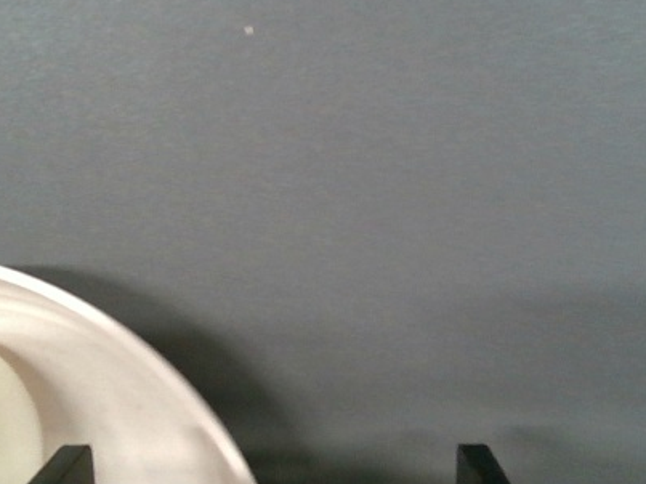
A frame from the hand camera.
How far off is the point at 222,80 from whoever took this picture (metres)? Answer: approx. 0.174 metres
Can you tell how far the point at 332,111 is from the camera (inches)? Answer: approx. 6.8 inches
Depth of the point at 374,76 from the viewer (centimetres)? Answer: approx. 16.9 centimetres
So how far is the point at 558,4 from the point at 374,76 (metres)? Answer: approx. 0.051 metres
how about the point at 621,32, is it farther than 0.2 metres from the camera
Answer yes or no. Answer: no
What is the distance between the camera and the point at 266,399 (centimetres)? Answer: approx. 18.4 centimetres
